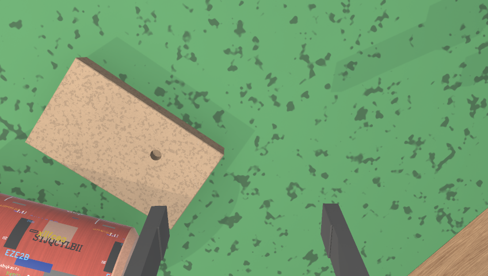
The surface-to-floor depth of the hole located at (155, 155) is 0.9 cm.
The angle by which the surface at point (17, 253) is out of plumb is 52°.
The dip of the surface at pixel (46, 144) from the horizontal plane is 0°.
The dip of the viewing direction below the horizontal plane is 77°.
